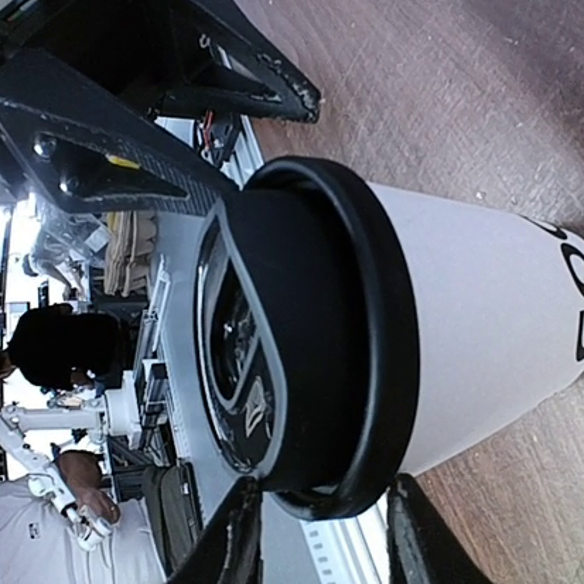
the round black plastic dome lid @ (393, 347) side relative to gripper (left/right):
right
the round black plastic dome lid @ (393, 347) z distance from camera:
8 cm
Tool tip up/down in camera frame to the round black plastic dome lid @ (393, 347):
up
